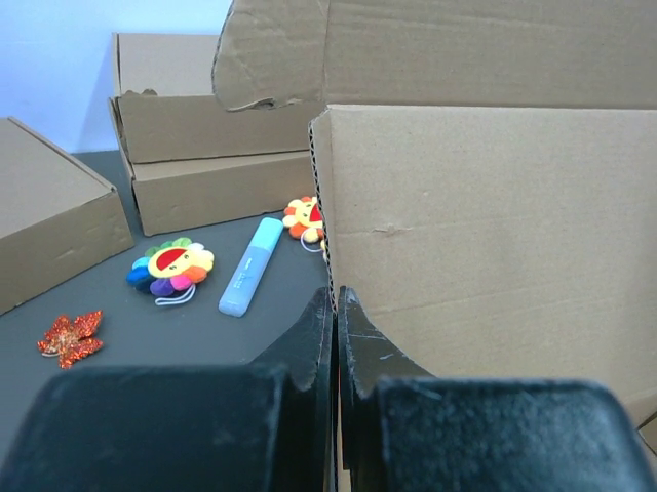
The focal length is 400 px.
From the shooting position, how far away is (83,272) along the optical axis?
13.71 inches

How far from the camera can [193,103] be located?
1.176 feet

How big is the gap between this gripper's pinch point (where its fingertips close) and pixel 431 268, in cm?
5.8

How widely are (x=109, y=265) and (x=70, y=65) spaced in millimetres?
267

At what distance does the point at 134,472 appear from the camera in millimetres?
29

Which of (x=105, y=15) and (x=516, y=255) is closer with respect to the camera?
(x=516, y=255)

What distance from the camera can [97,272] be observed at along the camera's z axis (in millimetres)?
350

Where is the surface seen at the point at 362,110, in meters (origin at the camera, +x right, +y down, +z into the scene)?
(0.012, -0.056, 0.163)

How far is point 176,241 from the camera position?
37.5cm

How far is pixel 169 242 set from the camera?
0.375m

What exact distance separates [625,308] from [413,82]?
0.612ft

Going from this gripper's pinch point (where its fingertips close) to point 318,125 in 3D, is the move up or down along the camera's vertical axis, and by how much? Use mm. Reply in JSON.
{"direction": "up", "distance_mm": 66}

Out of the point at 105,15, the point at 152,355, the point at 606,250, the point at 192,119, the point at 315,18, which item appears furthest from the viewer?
the point at 105,15

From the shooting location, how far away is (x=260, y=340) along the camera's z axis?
32.2 centimetres

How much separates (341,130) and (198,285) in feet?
0.797

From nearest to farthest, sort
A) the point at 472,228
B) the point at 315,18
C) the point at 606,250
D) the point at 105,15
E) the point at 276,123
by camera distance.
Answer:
the point at 315,18 → the point at 472,228 → the point at 606,250 → the point at 276,123 → the point at 105,15

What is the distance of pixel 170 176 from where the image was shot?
0.370m

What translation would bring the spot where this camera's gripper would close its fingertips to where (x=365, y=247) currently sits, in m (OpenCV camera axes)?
(0.013, -0.019, 0.025)

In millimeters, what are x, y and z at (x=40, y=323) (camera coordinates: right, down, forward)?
(-227, 59, 306)

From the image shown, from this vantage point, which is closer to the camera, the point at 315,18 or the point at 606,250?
the point at 315,18

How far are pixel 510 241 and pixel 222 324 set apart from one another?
0.232 m

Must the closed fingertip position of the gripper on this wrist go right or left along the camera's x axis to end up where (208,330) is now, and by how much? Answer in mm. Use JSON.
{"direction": "left", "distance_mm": 102}

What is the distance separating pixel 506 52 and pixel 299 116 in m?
0.263

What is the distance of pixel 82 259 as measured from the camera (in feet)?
1.125

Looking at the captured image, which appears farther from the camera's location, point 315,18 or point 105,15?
point 105,15

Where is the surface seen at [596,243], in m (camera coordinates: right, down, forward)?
(0.143, -0.002, 0.216)
